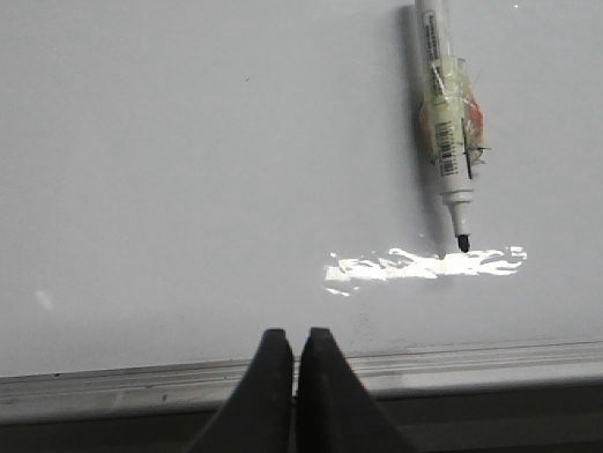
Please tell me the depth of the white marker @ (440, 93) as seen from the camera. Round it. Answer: 0.25 m
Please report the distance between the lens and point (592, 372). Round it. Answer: 0.26 m
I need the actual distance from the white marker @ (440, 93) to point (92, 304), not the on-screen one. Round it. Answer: 0.18 m
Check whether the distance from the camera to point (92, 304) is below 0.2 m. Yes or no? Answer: no
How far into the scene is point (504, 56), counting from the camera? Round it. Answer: 0.28 m
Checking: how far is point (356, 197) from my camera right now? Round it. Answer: 0.27 m
